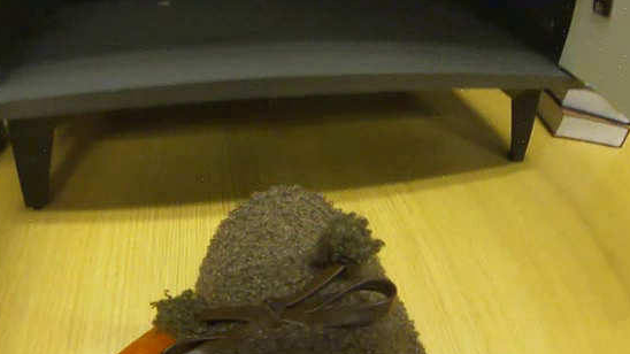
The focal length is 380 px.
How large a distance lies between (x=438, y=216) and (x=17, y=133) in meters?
0.327

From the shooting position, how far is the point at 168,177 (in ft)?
0.930

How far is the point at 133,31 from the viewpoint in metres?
0.231

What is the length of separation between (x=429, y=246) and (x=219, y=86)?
196mm

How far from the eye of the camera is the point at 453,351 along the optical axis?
202 mm

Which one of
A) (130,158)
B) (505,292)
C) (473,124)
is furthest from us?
(473,124)

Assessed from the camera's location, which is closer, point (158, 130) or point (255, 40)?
point (255, 40)

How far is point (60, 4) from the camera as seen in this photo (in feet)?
0.979

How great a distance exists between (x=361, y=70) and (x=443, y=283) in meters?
0.170

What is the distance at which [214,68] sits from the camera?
7.59 inches

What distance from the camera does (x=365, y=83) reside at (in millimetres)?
211

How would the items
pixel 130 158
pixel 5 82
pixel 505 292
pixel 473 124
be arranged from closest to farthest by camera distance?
pixel 5 82 → pixel 505 292 → pixel 130 158 → pixel 473 124

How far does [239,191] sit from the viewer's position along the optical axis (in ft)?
0.931

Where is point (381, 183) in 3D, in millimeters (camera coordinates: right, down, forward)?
(57, 7, 310)

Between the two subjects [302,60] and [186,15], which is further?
[186,15]

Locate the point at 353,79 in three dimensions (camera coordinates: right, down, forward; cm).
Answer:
(2.4, -6.3, 20.7)

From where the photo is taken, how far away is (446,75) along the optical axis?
225 mm

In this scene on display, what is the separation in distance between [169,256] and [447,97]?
0.385m

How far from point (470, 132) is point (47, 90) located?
1.305ft

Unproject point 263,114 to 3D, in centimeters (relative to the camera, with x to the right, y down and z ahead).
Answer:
(-5.1, -7.2, 36.6)

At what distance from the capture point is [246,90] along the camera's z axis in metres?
0.192

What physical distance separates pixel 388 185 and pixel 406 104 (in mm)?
153

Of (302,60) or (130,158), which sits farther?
(130,158)
